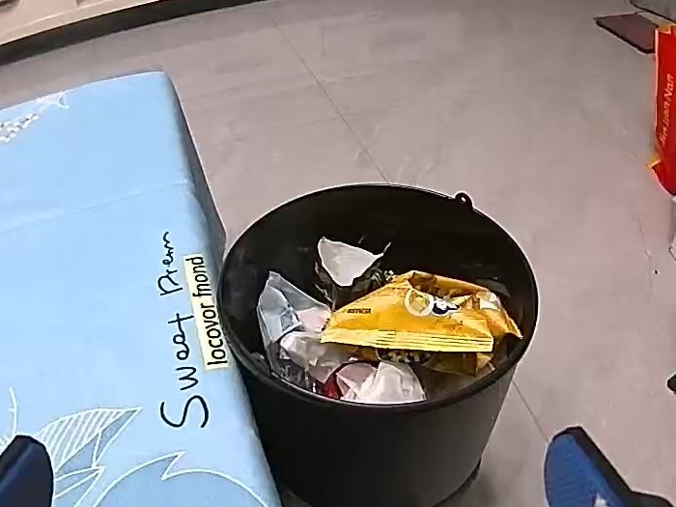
How long does the yellow wrapper at (420, 322) measure from end to end? Answer in centimetres. Tell me briefly. Maybe 11.7cm.
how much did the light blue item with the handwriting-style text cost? i can't tell its price from a photo.
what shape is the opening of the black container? round
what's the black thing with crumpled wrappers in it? a trash bin
